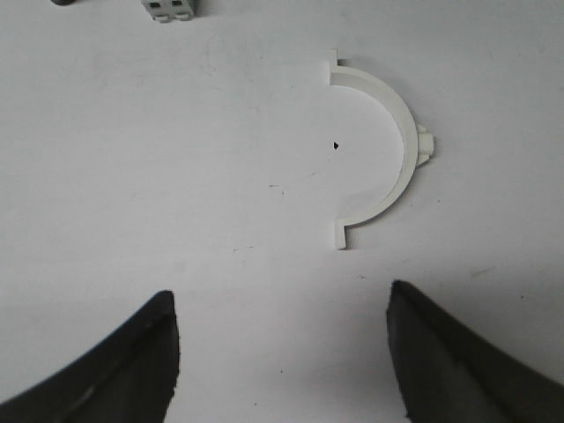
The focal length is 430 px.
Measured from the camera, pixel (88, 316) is 32.4 centimetres away.
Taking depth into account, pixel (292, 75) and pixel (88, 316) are 24.1 centimetres apart.
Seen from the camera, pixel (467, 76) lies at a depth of 33.8 centimetres.
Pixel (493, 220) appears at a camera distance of 31.7 centimetres.
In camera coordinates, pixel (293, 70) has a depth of 34.9 centimetres.
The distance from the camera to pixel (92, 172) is 34.4 centimetres.
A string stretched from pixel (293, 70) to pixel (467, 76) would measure 13.5 centimetres.
